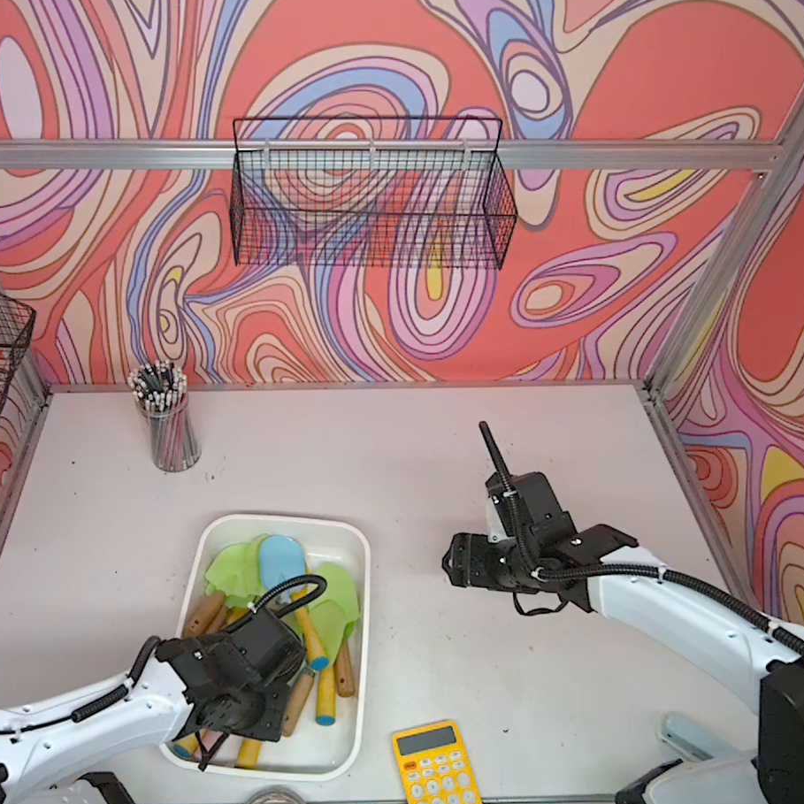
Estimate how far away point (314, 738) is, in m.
0.825
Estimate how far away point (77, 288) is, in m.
1.095
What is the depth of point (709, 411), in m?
1.117
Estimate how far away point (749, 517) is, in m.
1.013
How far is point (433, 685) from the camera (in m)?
0.879
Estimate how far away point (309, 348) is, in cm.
121.1
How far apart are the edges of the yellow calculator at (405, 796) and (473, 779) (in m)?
0.086
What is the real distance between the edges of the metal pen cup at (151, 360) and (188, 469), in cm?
19.5
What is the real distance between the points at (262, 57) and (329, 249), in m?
0.298
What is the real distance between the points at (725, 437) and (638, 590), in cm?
65.2
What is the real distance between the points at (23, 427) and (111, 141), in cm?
56.5
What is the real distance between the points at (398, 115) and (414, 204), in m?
0.135
